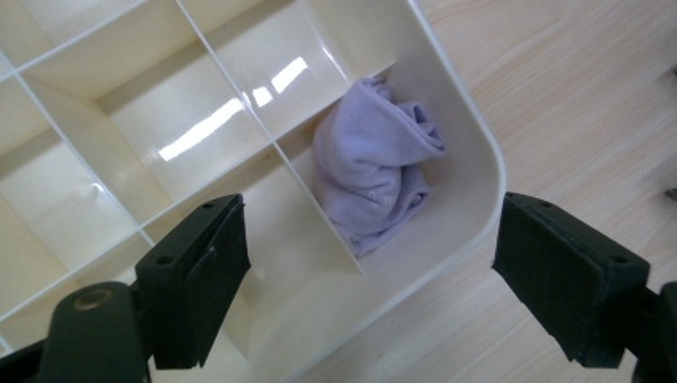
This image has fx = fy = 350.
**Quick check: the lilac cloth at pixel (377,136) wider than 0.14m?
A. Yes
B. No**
B

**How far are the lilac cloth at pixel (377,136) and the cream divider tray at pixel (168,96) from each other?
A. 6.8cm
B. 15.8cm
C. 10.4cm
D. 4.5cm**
C

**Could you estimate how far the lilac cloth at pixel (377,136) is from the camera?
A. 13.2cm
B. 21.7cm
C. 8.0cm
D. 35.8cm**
A

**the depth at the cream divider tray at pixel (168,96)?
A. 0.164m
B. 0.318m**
A

